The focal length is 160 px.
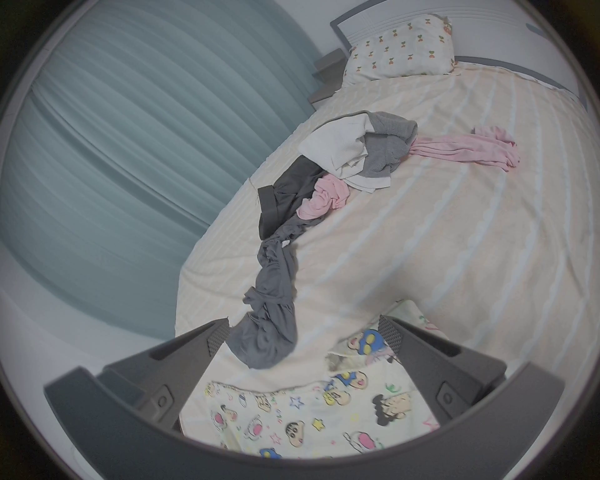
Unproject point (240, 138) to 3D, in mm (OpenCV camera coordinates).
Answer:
(-420, -723, 991)

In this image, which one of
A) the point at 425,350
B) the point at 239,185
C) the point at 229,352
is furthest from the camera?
the point at 239,185

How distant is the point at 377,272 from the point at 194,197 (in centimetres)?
123.5

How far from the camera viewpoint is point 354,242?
284mm

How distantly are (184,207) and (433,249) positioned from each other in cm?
134.4

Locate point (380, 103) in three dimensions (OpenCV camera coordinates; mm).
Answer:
(292, -495, 434)

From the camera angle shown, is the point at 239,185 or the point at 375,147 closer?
the point at 375,147

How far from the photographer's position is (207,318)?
470mm

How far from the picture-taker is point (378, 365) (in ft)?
0.538

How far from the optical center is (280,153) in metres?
0.772

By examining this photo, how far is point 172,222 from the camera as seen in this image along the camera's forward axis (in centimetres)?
102.0

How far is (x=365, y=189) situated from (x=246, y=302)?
33.8 cm

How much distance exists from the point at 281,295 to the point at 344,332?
0.131m

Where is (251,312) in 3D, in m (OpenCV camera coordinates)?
(-0.110, 0.163, 0.344)

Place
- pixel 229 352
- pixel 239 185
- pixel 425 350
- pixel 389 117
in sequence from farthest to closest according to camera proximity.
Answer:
pixel 239 185 → pixel 229 352 → pixel 389 117 → pixel 425 350

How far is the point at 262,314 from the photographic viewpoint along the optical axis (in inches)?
11.29

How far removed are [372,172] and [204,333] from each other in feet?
1.174

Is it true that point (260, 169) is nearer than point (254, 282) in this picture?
No

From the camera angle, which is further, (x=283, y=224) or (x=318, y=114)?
(x=318, y=114)

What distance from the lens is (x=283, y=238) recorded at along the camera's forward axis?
0.350m

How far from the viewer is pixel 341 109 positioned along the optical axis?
607 mm

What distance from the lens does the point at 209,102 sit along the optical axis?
0.771 metres

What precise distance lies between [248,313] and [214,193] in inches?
41.00
